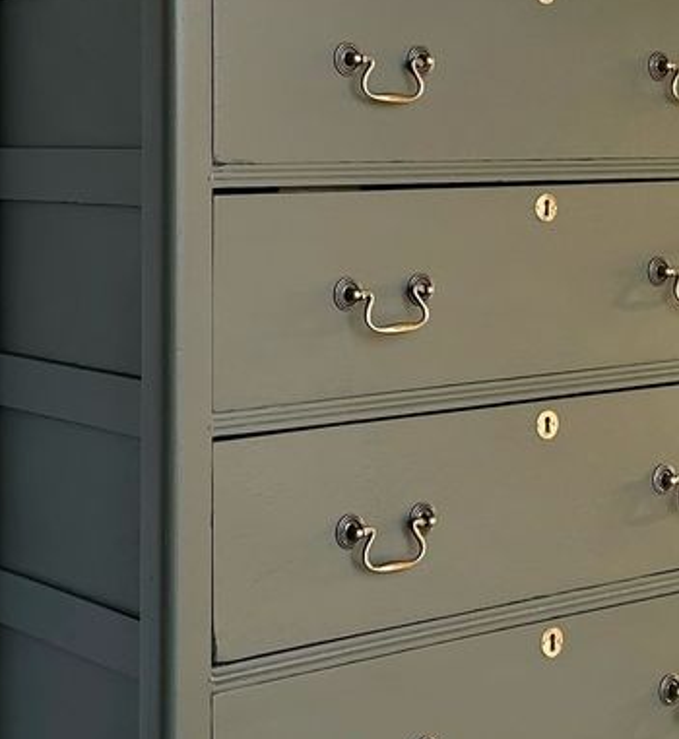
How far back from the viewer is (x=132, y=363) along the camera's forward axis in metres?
1.74

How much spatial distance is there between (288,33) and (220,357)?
309mm

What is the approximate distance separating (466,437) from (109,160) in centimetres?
45

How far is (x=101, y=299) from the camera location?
1797mm

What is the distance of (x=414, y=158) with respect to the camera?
70.0 inches

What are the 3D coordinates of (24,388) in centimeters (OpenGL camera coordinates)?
(-33, -2, -194)

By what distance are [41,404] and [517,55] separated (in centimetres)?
61

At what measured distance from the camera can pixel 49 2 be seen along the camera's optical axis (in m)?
1.88

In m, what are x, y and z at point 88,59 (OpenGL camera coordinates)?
(-0.25, 0.31, -1.81)

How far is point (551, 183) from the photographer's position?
188cm

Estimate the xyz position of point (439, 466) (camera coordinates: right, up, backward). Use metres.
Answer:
(0.10, -0.10, -1.83)

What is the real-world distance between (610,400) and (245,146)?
520mm

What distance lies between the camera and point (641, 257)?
6.42 feet

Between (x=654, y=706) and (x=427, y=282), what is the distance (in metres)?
0.57

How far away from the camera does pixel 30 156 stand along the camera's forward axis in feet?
6.28

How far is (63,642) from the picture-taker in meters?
1.88

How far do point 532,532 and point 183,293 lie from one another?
1.58 ft

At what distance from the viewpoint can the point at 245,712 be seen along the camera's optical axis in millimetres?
1729
